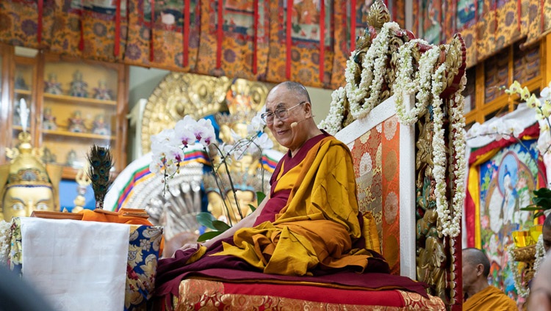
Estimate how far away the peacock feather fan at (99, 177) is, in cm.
280.3
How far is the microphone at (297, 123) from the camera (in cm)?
312.9
